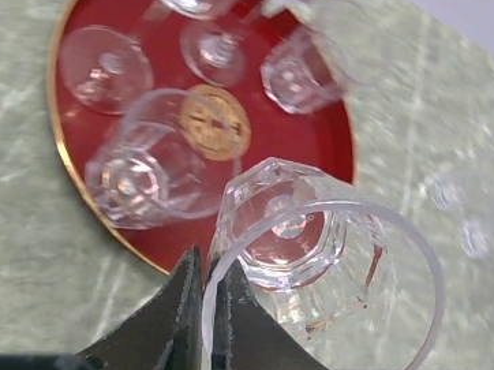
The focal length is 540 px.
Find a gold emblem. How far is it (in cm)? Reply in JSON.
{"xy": [221, 141], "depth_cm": 46.7}
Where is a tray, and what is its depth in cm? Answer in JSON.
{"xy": [112, 0], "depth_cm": 43.4}
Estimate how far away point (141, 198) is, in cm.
40.1
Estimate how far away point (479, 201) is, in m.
0.698
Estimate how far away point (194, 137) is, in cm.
45.1
